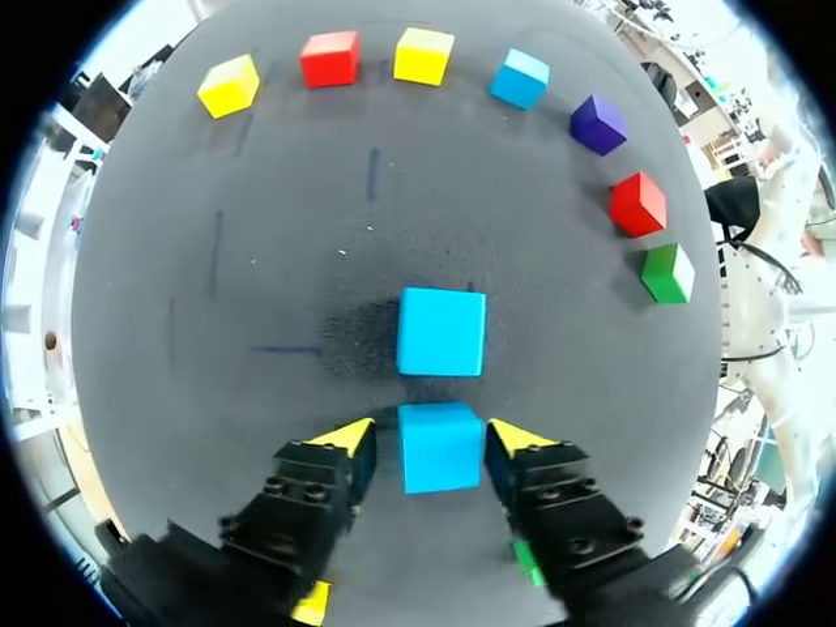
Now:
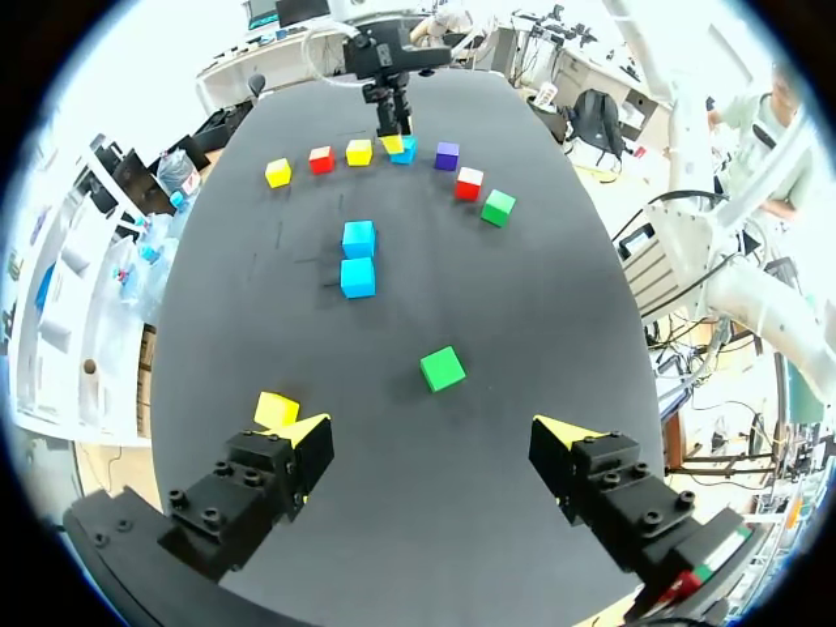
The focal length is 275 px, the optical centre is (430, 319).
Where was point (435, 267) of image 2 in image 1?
[571, 388]
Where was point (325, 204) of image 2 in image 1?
[332, 170]
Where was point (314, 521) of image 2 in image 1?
out of view
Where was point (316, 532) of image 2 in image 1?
out of view
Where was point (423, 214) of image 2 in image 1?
[563, 251]
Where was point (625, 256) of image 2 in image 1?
hidden
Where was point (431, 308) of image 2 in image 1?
hidden
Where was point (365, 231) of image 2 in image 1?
[466, 329]
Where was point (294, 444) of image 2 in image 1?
on the gripper
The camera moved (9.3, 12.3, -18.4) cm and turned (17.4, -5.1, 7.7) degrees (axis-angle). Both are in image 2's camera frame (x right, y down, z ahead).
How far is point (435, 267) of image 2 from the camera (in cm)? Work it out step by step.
Same point in image 1: (571, 388)
Lens distortion: too large to triangulate
Depth by eye: about 29.8 cm
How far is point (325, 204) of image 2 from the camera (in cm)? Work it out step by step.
Same point in image 1: (332, 170)
Lens distortion: too large to triangulate
Depth by eye: about 32.4 cm
